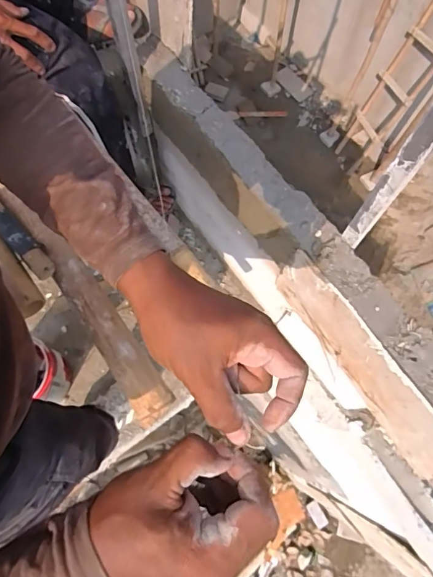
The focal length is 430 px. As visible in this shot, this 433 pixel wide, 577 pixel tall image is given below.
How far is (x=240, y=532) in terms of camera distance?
0.896 feet

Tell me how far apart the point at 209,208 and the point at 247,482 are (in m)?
0.933

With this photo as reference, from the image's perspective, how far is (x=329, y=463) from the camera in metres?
1.910

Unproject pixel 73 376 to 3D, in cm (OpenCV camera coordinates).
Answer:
(-41.2, 24.4, 126.9)

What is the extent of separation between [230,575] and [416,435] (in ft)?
2.233

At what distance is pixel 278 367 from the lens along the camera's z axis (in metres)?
0.314

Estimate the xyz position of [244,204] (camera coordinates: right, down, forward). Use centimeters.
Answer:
(5.8, -17.8, 87.3)

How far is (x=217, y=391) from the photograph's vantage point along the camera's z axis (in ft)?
0.970

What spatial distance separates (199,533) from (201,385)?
0.268 feet

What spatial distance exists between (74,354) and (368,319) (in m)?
0.862

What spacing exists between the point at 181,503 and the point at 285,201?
2.123ft

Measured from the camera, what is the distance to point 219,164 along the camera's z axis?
876mm

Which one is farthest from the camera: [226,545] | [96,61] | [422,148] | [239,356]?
[96,61]

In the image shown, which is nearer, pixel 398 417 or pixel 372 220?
pixel 372 220

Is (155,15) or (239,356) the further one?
(155,15)

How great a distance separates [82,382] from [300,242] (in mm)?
800

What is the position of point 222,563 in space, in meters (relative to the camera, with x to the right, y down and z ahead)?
(0.003, 0.154, 0.267)

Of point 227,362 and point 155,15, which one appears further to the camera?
point 155,15

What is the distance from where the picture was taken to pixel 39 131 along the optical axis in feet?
1.081

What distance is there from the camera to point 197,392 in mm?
297

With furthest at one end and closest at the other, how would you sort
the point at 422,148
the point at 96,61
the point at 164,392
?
the point at 96,61 → the point at 164,392 → the point at 422,148

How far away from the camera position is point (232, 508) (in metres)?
0.282

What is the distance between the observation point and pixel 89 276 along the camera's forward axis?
671 millimetres
